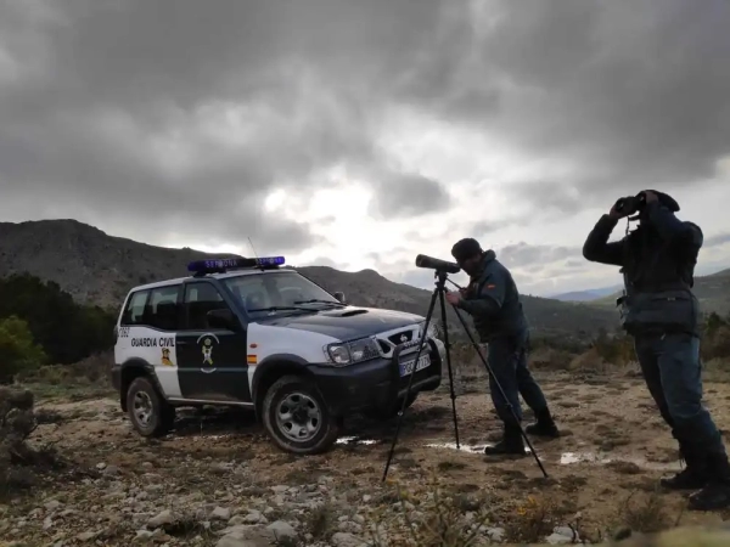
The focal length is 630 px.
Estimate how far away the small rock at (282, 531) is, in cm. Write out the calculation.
Endpoints: (266, 530), (296, 530)
Real size ≈ 17.3 cm
Size in pixels = 296 − 266 = 30 px
Depth = focal length × real size / size in pixels = 630 × 17.3 / 30 = 363.3 cm
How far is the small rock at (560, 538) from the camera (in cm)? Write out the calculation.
Endpoints: (546, 539), (570, 538)
Real size ≈ 13.0 cm
Size in pixels = √((570 − 546)² + (539 − 538)²) = 24 px
Depth = focal length × real size / size in pixels = 630 × 13.0 / 24 = 341.2 cm
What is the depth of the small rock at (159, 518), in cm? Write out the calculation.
Endpoints: (146, 524), (174, 514)
Real size ≈ 18.9 cm
Size in pixels = √((174 − 146)² + (524 − 514)²) = 30 px
Depth = focal length × real size / size in pixels = 630 × 18.9 / 30 = 396.9 cm
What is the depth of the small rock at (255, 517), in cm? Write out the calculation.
Endpoints: (243, 518), (266, 518)
Real size ≈ 15.0 cm
Size in pixels = 266 − 243 = 23 px
Depth = focal length × real size / size in pixels = 630 × 15.0 / 23 = 410.9 cm
